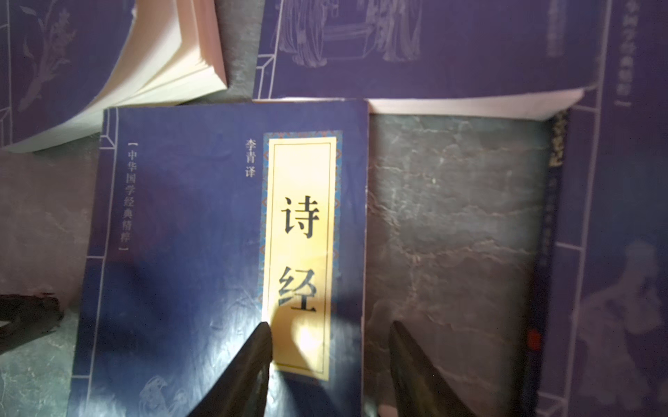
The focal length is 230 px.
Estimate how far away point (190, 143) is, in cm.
11.2
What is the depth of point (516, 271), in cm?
9.8
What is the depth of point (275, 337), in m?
0.098
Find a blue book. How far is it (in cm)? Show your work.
Location: (428, 57)
Endpoints: (257, 59), (598, 59)
Apparent size = 598 - 257 = 341 px
Real size ≈ 13.7 cm
Depth = focal length * real size / apparent size = 230 * 13.7 / 341 = 9.2 cm
